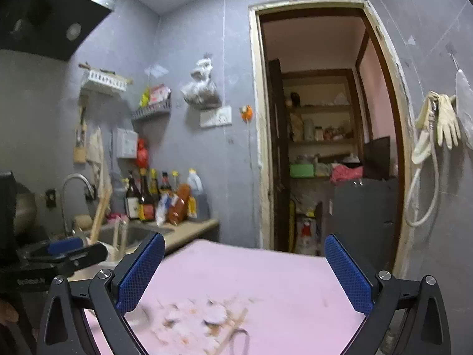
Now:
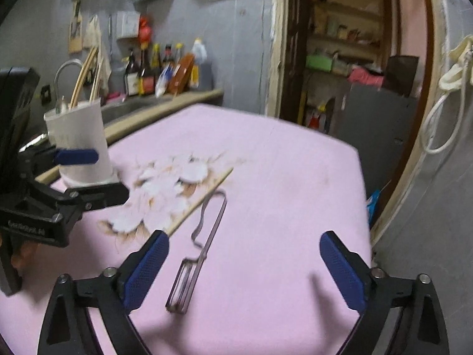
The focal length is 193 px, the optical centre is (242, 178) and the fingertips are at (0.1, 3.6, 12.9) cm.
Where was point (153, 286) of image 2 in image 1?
out of view
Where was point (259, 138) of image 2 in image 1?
[262, 275]
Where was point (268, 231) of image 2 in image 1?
[287, 353]
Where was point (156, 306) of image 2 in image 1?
out of view
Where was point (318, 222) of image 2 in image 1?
[325, 338]
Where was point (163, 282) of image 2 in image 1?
out of view
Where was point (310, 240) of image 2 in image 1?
[322, 350]
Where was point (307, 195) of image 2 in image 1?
[313, 319]
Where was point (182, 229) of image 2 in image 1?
out of view
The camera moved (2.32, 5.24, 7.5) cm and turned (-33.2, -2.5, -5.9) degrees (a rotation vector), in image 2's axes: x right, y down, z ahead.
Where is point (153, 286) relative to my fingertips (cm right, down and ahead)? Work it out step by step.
Same point in image 1: out of view, so can't triangulate
Depth ≈ 13.3 cm
Right of the camera ≈ -7.6 cm
Down from the camera ≈ 9.3 cm
Offset = (right, down, depth) − fingertips = (-7.6, 9.3, 13.3) − (0.1, 3.6, 12.9) = (-7.7, 5.7, 0.4) cm
If I closed now, would that point be between the fingertips? no
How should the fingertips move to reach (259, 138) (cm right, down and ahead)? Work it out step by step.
Same point in image 1: (262, 275)
Lens distortion: too large to triangulate
Depth ≈ 36.9 cm
Right of the camera = (x − centre x) × depth / focal length = (259 − 242) × 36.9 / 193 = 3.3 cm
Down from the camera = (y − centre y) × depth / focal length = (138 − 178) × 36.9 / 193 = -7.6 cm
Offset = (right, down, depth) − fingertips = (3.3, -7.6, 36.9) − (0.1, 3.6, 12.9) = (3.2, -11.2, 24.0) cm
If I closed now, would that point be between the fingertips? no
